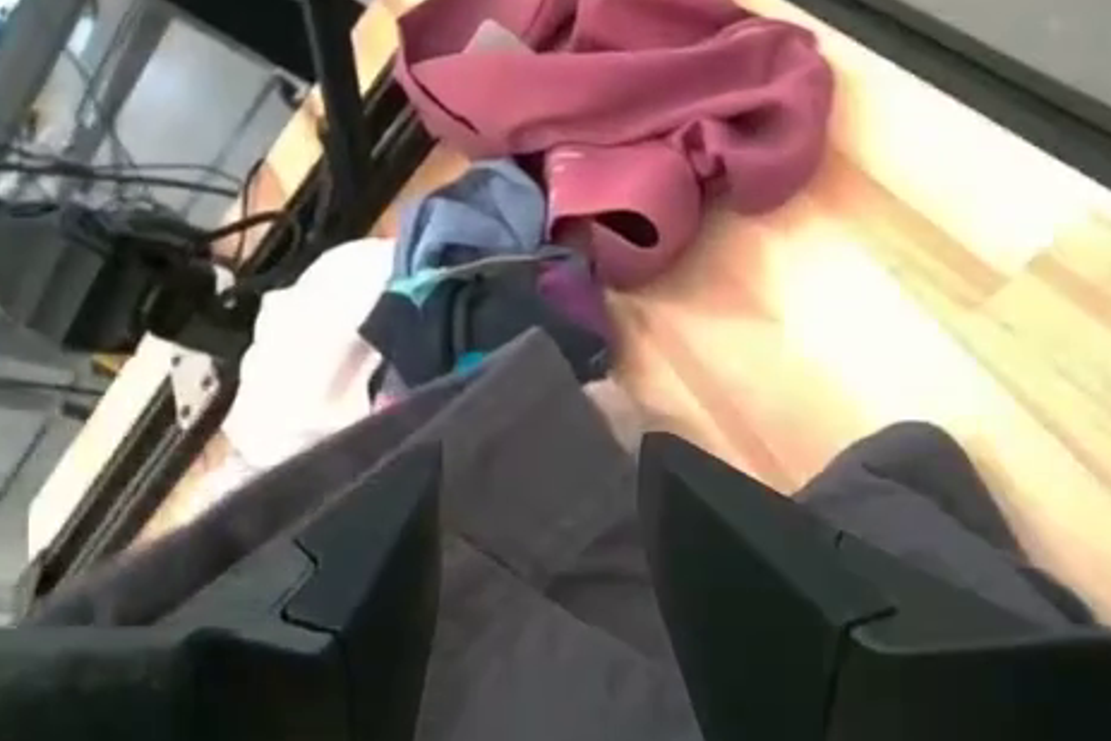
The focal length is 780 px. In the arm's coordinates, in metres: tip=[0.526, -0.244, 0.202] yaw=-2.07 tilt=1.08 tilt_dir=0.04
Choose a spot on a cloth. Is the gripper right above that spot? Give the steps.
Cloth: pixel (665, 97)
Spot straight below the gripper: (961, 622)
Error right in the picture ~ -0.044 m
Error up in the picture ~ 0.212 m
Picture right, in the arm's axes = (cos(yaw), sin(yaw)) = (cos(-2.07), sin(-2.07)) = (-0.479, -0.878)
Picture up, in the arm's axes = (-sin(yaw), cos(yaw)) = (0.878, -0.479)
Move = error right * picture right + error up * picture up = -0.044 * (-0.479, -0.878) + 0.212 * (0.878, -0.479) = (0.207, -0.063) m
New position = tip + move = (0.526, -0.244) + (0.207, -0.063) = (0.733, -0.307) m
Length of the move = sqrt(0.207**2 + (-0.063)**2) = 0.216 m
Lined up (within 0.02 m)? 0.216 >= 0.02, so no
